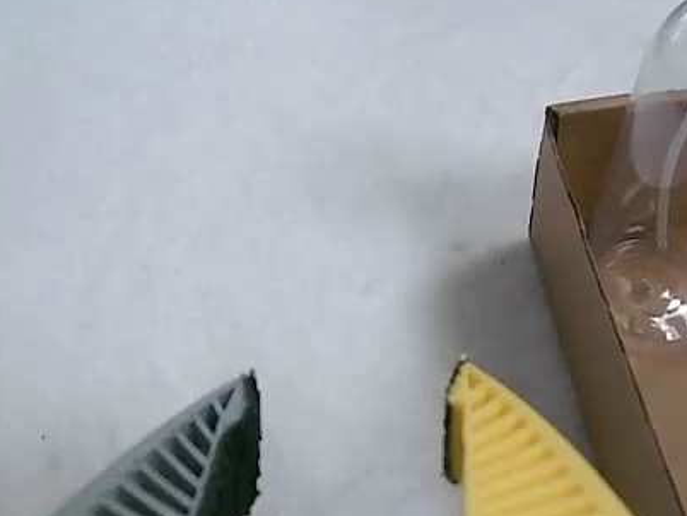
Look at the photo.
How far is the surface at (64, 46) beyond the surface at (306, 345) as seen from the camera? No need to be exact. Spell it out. Eleven centimetres.
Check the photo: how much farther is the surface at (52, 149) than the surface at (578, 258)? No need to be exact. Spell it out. Ten centimetres.
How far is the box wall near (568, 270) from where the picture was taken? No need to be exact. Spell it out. Twenty-one centimetres.
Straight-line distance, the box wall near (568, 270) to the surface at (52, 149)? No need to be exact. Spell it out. Twenty-one centimetres.
